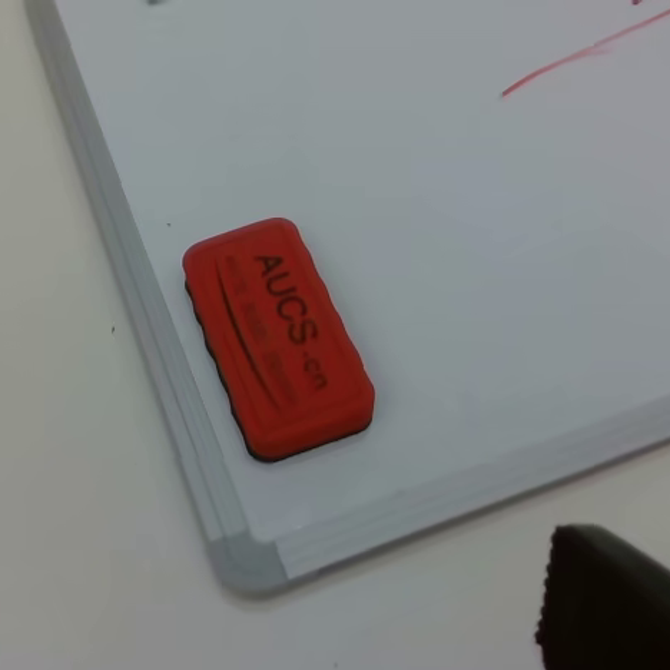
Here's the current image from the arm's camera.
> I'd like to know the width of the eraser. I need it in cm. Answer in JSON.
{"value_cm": 5.6}
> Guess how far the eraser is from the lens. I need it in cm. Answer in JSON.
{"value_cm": 36.3}
